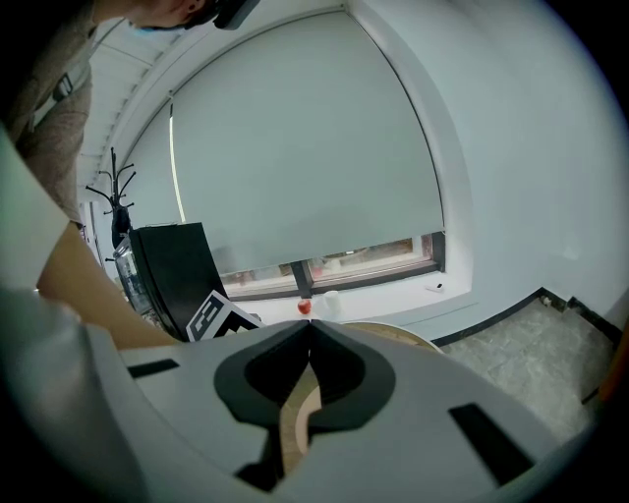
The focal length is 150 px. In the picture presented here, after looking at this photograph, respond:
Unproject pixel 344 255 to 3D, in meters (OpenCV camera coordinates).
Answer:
(0.230, 0.051, 1.130)

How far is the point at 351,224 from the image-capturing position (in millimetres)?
743

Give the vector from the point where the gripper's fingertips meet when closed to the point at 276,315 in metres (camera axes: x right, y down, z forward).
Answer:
(-0.223, 0.351, 0.735)

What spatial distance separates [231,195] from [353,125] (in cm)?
79.1

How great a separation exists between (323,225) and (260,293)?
72.9 cm

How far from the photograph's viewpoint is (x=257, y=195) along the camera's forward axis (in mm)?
787

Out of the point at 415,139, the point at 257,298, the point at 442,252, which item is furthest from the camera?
the point at 257,298

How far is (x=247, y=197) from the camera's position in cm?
80.1

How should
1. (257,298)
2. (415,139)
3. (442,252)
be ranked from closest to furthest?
1. (415,139)
2. (442,252)
3. (257,298)

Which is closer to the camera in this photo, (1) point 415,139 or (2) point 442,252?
(1) point 415,139

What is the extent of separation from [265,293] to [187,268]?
60.8cm

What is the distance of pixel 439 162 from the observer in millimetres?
555

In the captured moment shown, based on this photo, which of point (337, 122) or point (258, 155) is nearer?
point (337, 122)

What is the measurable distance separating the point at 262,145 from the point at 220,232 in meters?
0.606

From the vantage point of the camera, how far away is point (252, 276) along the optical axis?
1326 mm

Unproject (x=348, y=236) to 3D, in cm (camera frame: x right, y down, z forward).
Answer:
(17.6, -6.8, 76.1)

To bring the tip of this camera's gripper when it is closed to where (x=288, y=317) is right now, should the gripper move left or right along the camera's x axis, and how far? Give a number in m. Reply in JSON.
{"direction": "left", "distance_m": 0.143}

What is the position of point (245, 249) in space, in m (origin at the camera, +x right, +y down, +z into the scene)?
(-0.439, -0.001, 0.890)

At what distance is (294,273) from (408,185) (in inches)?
32.03

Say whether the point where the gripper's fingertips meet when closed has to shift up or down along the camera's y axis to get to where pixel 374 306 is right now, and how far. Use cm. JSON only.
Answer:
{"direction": "down", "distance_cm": 23.9}

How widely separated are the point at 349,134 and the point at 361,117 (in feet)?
0.388

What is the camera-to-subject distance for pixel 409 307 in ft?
1.998

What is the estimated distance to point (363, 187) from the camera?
0.686 metres

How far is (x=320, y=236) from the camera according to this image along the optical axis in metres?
0.787

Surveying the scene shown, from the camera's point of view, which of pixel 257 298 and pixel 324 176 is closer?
pixel 324 176

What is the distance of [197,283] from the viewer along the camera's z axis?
590mm

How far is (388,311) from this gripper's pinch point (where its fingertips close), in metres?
0.683
